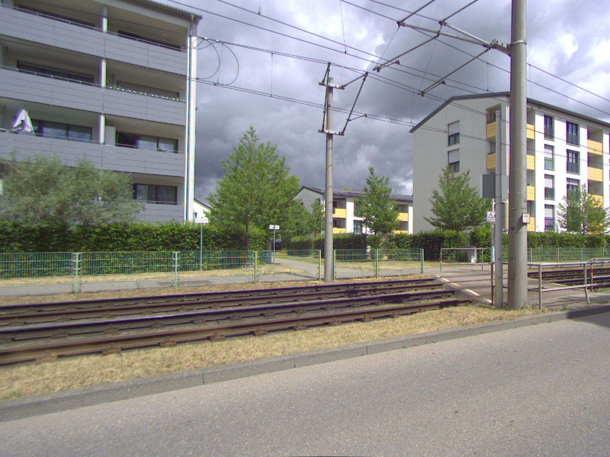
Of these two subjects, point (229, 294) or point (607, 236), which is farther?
point (607, 236)

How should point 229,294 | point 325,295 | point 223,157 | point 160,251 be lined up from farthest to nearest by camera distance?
1. point 223,157
2. point 160,251
3. point 325,295
4. point 229,294

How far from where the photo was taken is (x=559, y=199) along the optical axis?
34849 mm

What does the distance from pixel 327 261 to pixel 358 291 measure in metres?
2.86

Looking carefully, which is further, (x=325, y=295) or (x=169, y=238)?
(x=169, y=238)

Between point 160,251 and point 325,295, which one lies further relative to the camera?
point 160,251

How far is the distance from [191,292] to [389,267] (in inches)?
399

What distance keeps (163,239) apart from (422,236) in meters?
18.3

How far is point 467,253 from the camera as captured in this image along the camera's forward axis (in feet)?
82.7

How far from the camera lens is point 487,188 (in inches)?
308

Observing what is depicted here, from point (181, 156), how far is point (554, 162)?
3367 centimetres

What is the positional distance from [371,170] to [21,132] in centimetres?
1991

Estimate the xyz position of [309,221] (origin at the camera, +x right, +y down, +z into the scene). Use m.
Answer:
(0.62, -0.77, 43.63)

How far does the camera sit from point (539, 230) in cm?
2843

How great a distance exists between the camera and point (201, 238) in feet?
57.9

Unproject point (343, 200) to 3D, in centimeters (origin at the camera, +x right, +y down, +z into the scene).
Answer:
(574, -396, 5518)

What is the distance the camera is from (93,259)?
1560cm

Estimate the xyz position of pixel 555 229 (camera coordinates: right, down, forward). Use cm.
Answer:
(2070, 9, 2970)

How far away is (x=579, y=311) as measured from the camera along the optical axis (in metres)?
6.81

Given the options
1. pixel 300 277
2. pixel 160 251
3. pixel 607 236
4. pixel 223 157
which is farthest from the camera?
pixel 607 236

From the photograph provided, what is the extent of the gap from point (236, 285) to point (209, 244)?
6417 millimetres

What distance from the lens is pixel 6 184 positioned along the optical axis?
15719mm

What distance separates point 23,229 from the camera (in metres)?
14.6
